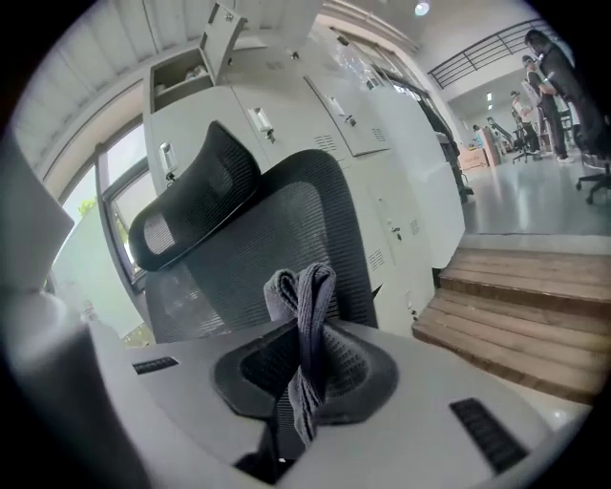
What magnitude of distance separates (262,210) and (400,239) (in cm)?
57.1

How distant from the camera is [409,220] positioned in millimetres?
582

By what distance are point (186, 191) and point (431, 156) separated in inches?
46.10

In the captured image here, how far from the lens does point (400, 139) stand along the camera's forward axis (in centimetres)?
56.6

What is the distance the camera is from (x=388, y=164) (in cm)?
53.4

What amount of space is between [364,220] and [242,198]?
41.2 cm

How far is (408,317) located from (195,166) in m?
0.970

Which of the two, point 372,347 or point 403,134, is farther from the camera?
point 403,134

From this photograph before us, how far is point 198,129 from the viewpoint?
297mm

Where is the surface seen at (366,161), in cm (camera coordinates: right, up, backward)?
(21.8, 32.1, -49.1)

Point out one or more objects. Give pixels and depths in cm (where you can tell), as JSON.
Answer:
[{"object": "cloth", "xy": [303, 306], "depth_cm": 9.4}, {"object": "mesh backrest", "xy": [278, 240]}]

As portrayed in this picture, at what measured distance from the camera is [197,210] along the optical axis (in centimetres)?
21.1

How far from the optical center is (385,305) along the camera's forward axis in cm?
53.8

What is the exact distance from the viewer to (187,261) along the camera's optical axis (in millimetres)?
241

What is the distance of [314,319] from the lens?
9.4 centimetres

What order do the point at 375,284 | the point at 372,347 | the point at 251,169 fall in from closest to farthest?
the point at 372,347 < the point at 251,169 < the point at 375,284

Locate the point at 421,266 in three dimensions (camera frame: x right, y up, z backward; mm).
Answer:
(575, -111, -631)

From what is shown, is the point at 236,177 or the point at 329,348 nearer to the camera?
the point at 329,348
